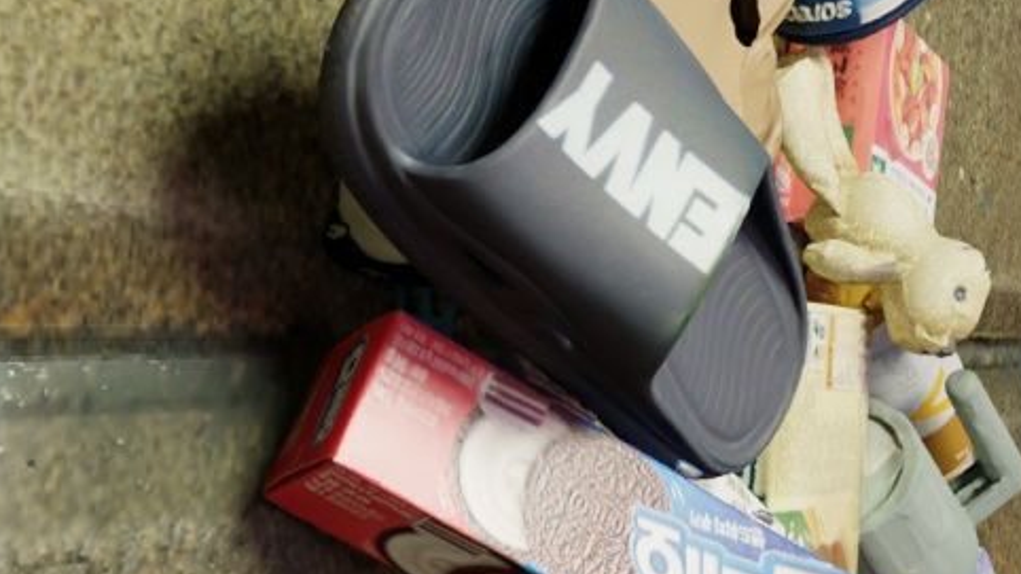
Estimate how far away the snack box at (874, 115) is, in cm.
99.9
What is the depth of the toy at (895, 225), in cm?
89.7
